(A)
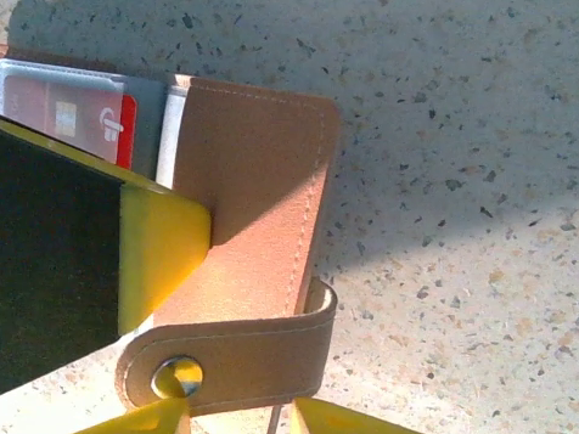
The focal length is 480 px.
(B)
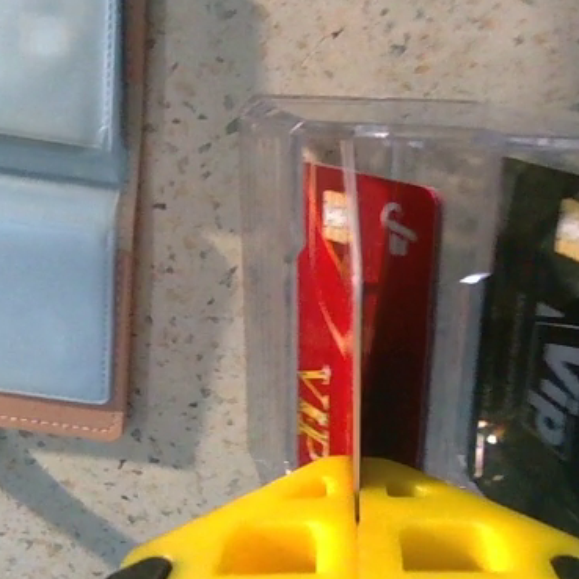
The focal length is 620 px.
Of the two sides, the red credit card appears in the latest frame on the right.
